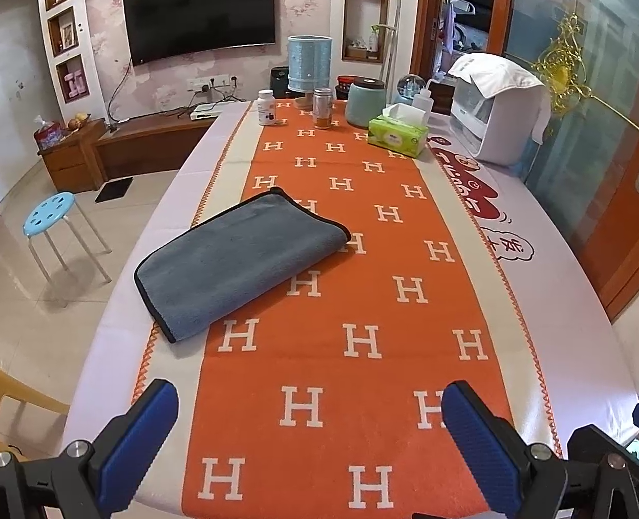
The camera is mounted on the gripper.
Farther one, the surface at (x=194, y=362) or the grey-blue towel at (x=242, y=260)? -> the grey-blue towel at (x=242, y=260)
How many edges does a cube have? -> Twelve edges
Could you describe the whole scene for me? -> A long table with a pale cloth and an orange runner patterned with white letter H shapes fills most of the view, with a folded grey-blue towel lying on it. Bottles, jars, a green tissue pack and a white appliance sit toward the far end, and two dark gripper jaws with blue pads show at the bottom. Behind the table are a TV, a wooden cabinet and a small blue-topped stool on a tiled floor.
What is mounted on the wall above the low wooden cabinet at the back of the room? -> A black flat-screen TV is mounted on the wall above the cabinet.
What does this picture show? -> It shows a robot's gripper jaws in front of a covered table in a home, with a folded towel and various household items on top.
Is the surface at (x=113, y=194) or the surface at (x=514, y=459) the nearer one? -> the surface at (x=514, y=459)
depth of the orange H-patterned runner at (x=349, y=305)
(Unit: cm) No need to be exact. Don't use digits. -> forty centimetres
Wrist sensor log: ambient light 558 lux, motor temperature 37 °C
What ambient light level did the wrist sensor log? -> The wrist sensor logged an ambient light level of 558 lux.
